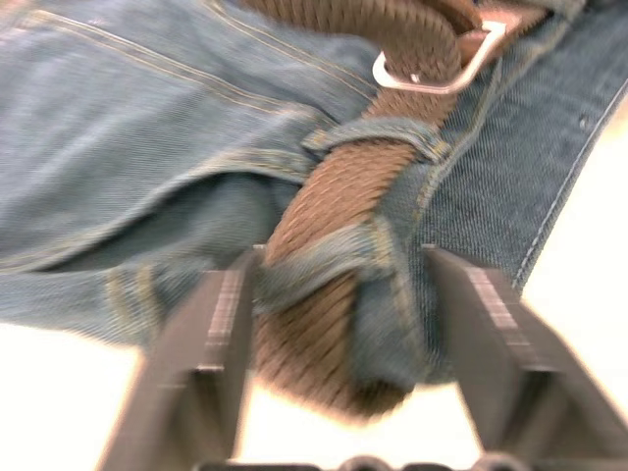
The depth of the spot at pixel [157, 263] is 0.11 metres.
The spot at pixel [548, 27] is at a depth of 0.16 metres.
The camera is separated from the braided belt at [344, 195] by 0.11 metres.
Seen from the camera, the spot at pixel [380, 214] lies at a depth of 0.11 metres.
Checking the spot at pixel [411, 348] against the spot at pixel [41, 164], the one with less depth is the spot at pixel [411, 348].
